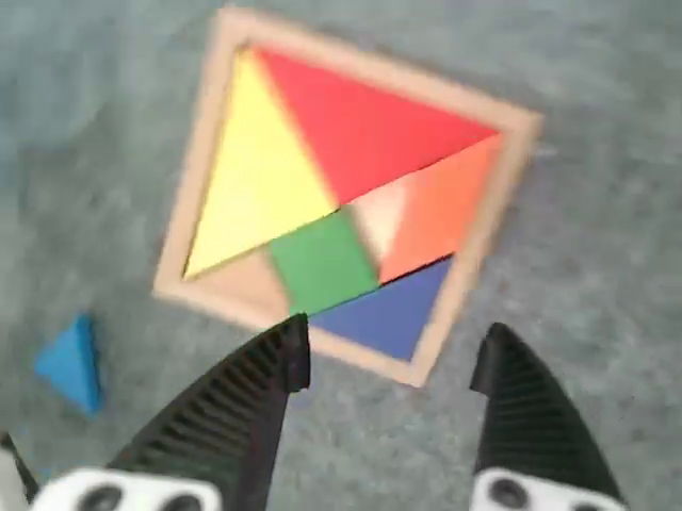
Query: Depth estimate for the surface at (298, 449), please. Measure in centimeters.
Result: 23.3 centimeters
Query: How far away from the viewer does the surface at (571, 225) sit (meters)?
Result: 0.202 meters
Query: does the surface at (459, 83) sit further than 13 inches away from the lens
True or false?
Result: false
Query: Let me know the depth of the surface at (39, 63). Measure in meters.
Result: 0.201 meters
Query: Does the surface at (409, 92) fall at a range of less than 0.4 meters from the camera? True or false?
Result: true
